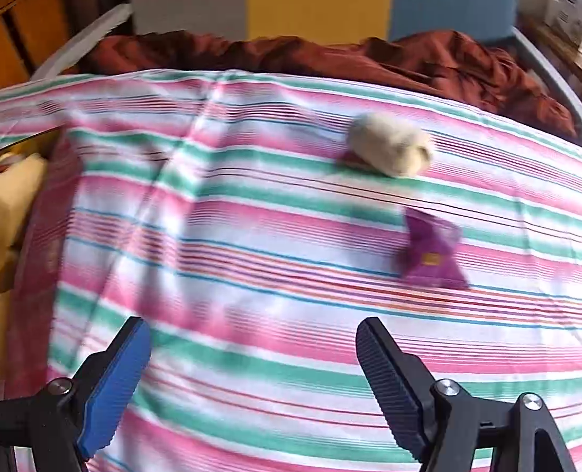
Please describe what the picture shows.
Two dark gripper fingers with blue pads reach over a striped cloth on which a small purple object and a pale rounded object rest, with a bunched reddish-brown fabric behind them and part of a container at the left.
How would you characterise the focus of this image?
The image is somewhat soft, and the objects on the cloth appear blurred.
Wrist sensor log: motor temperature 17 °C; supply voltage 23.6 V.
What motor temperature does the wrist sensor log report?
The reported motor temperature is 17 °C.
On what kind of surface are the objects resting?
A multicoloured striped cloth.
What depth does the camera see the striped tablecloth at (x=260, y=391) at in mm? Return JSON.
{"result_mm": 186}
